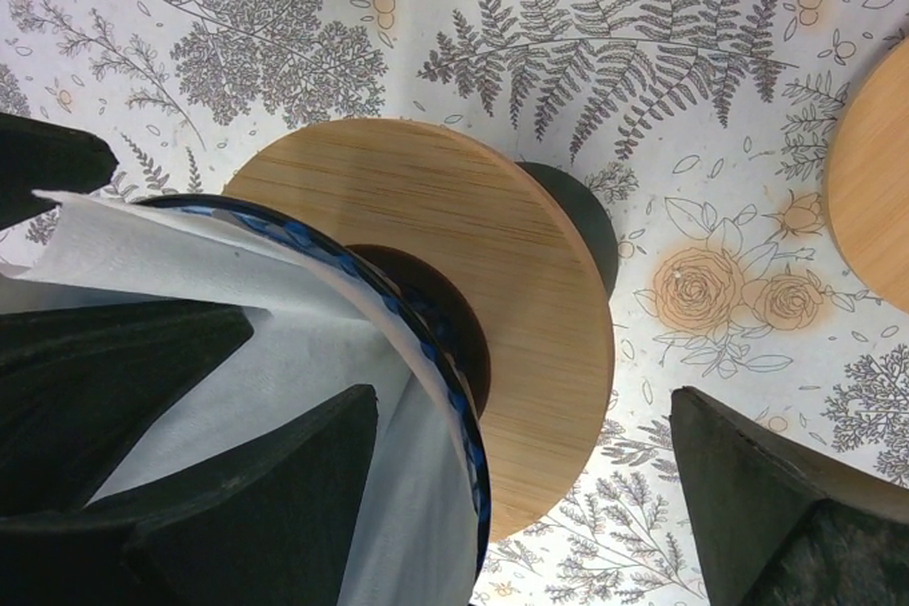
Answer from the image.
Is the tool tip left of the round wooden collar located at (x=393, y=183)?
Nope.

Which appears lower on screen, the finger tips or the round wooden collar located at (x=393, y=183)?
The finger tips.

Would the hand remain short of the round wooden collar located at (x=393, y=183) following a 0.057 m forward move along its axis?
Nope.

